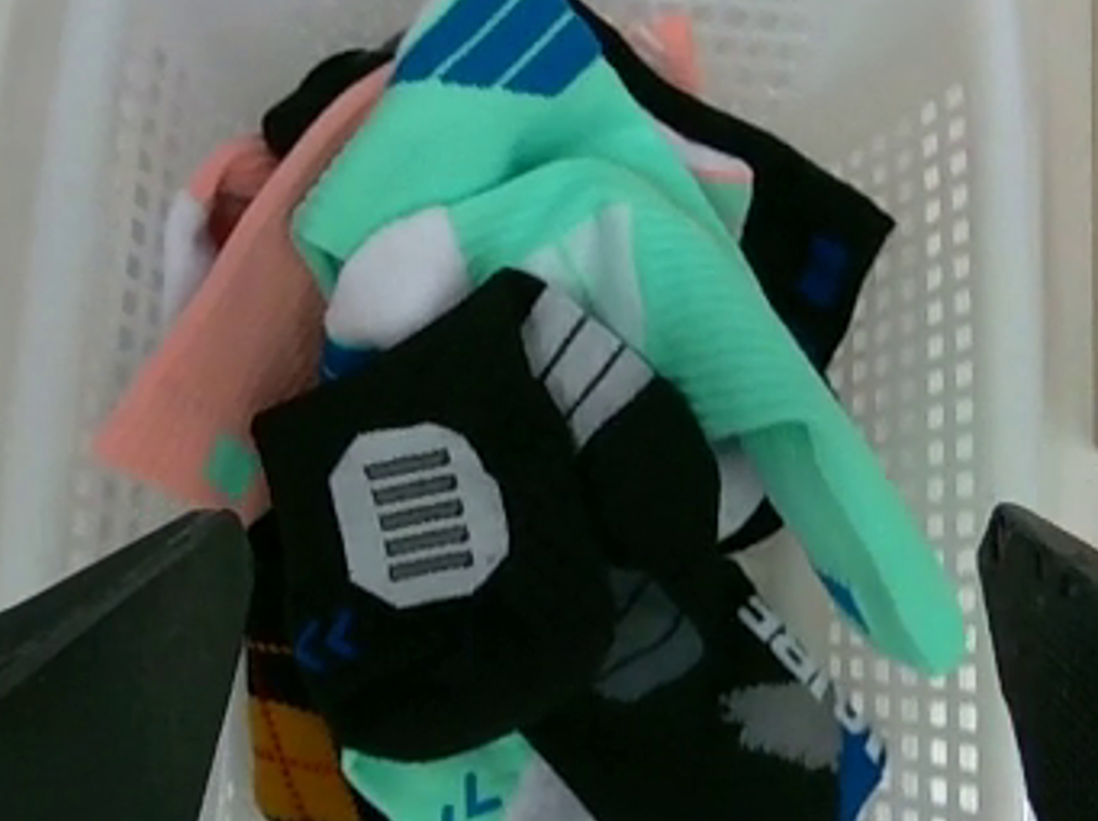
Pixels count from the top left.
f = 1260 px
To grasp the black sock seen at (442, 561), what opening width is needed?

3.2 inches

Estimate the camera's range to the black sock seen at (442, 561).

13.0 inches

